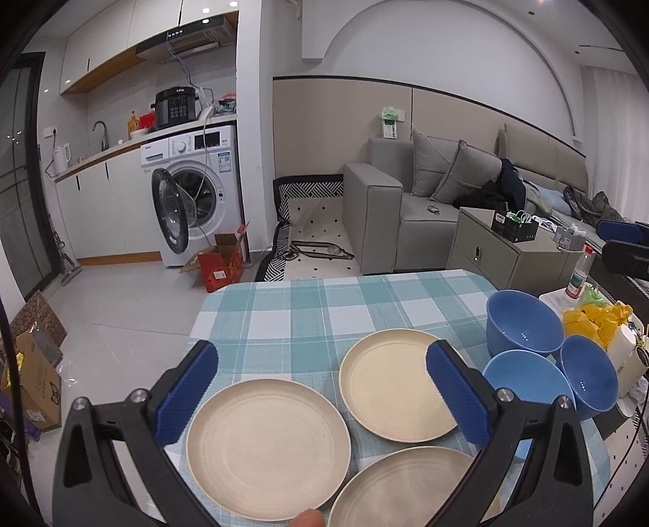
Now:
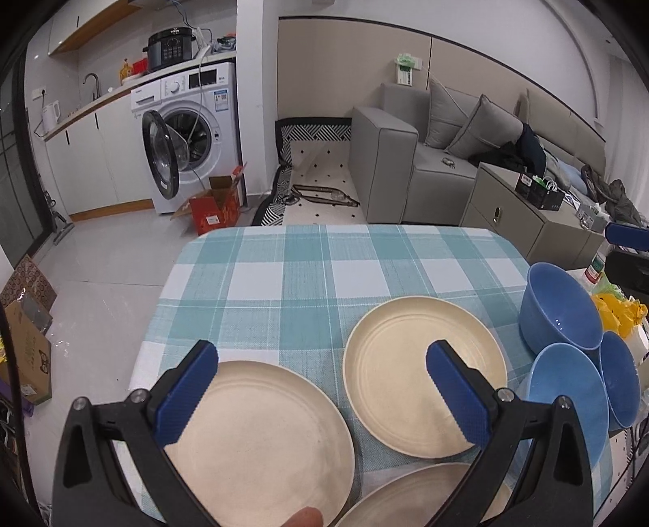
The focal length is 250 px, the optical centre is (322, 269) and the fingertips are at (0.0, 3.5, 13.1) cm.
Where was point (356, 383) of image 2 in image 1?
[351, 394]
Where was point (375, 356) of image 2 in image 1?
[364, 374]
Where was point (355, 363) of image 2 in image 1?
[348, 380]
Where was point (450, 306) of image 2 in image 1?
[426, 335]
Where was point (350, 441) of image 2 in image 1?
[347, 435]
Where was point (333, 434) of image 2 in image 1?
[334, 428]
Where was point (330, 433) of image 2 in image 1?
[332, 428]
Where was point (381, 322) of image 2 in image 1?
[368, 350]
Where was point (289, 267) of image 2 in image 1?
[295, 313]
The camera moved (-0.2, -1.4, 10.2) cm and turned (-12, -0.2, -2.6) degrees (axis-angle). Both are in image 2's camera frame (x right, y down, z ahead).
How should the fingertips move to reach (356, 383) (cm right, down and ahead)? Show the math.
In image 1: (351, 394)
Lens distortion: too large to triangulate
Estimated depth ≈ 23.8 cm
Right of the camera ≈ 3.6 cm
Down from the camera ≈ 11.9 cm
From the fingertips = (right, down, depth) - fingertips = (3.6, 11.9, 23.8) - (0.0, 3.5, 13.1) = (3.6, 8.4, 10.7) cm
Between the fingers? no
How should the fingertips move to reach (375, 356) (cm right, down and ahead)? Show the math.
In image 1: (364, 374)
Lens distortion: too large to triangulate
Estimated depth ≈ 26.8 cm
Right of the camera ≈ 6.0 cm
Down from the camera ≈ 10.0 cm
From the fingertips = (right, down, depth) - fingertips = (6.0, 10.0, 26.8) - (0.0, 3.5, 13.1) = (6.0, 6.5, 13.7) cm
Between the fingers? no
